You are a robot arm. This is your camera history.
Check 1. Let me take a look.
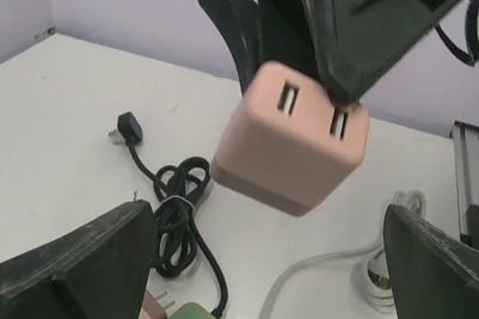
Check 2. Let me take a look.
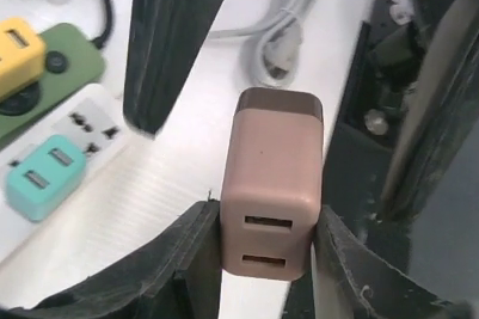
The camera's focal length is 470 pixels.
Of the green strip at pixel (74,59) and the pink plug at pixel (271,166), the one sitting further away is the green strip.
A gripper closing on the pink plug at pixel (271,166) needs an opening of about 2.5 cm.
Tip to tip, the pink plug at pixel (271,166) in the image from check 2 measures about 5.5 cm.
